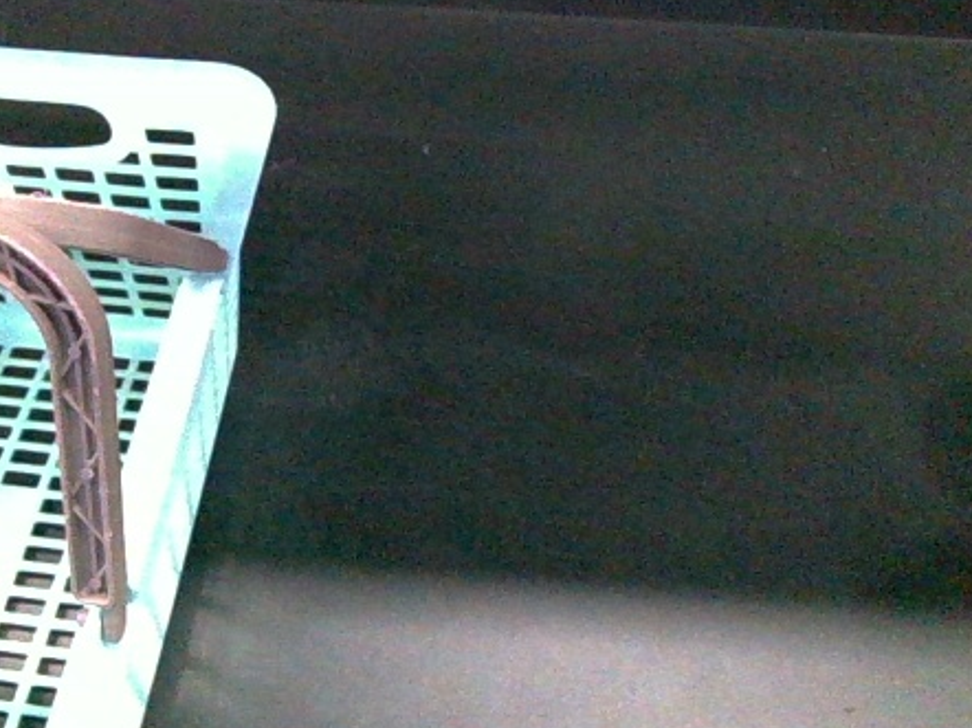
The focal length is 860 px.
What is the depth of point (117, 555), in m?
0.249
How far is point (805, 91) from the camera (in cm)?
84.2
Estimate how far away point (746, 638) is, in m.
0.457
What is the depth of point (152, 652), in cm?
43.0
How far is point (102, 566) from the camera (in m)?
0.247
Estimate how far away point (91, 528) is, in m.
0.243
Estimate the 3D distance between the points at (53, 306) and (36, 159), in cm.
28.4
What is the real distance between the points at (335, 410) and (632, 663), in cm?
21.7
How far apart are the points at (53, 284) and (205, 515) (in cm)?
27.2
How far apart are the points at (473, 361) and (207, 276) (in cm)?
27.0
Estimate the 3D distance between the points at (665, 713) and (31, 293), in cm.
38.1
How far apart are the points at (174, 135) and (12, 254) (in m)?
0.237
